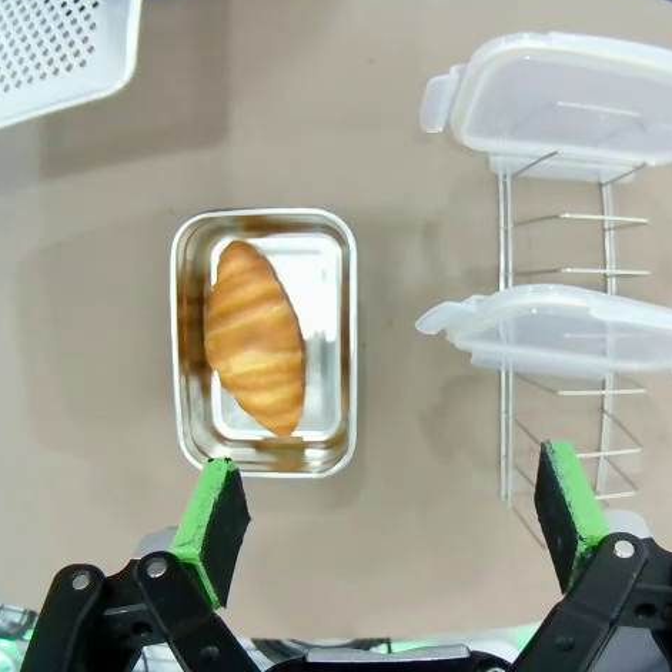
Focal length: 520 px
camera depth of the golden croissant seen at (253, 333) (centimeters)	34.9
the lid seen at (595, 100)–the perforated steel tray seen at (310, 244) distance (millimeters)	229
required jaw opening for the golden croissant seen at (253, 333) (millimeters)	70
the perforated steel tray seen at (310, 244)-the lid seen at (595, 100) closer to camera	lid
